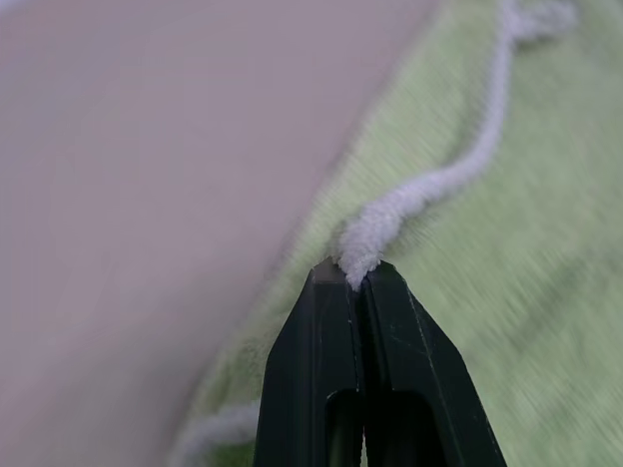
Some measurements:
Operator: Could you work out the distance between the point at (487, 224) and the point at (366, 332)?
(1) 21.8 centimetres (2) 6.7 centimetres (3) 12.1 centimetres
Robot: (2) 6.7 centimetres
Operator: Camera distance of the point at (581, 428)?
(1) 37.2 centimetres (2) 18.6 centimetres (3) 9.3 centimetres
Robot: (3) 9.3 centimetres
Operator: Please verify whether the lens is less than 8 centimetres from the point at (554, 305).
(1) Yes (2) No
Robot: (2) No
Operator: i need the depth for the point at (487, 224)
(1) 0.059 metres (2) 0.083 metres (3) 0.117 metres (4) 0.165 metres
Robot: (3) 0.117 metres
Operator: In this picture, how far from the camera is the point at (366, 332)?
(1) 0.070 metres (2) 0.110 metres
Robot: (1) 0.070 metres
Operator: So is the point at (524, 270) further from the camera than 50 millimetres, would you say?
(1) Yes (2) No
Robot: (1) Yes
